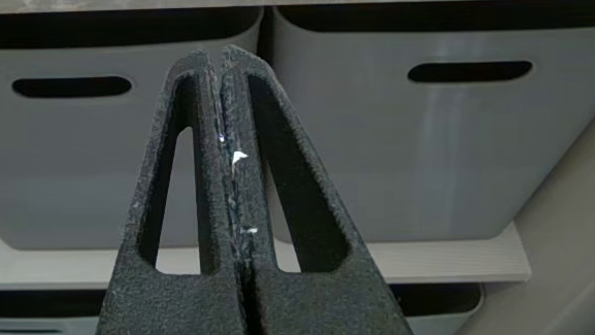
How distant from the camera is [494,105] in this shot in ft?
1.622

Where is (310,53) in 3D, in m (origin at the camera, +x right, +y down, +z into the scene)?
(0.007, -0.072, 0.429)

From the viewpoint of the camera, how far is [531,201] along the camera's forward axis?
66.4cm

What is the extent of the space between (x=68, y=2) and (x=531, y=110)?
1.135 ft

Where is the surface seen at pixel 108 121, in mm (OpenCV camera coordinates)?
(-131, -31, 453)

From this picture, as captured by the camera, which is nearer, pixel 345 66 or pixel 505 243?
pixel 345 66

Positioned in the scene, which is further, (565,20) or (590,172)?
(590,172)

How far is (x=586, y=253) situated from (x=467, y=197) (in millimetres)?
99

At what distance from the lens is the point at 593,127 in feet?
1.846

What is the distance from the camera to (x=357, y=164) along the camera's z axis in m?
0.544

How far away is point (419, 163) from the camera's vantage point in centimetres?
55.0

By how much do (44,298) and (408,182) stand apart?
1.378ft

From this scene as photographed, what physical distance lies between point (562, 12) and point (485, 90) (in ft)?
0.220

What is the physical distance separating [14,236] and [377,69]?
14.37 inches

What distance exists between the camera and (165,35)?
40.0cm

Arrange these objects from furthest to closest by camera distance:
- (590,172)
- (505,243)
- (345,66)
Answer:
1. (505,243)
2. (590,172)
3. (345,66)

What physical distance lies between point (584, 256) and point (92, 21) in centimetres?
44.3

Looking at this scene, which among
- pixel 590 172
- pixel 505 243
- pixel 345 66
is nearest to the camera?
pixel 345 66

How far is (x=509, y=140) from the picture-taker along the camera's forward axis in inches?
21.18

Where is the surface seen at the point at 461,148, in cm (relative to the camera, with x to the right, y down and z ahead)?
(11.8, -1.5, 53.9)

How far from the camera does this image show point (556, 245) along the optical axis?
641mm

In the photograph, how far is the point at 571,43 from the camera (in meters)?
0.449
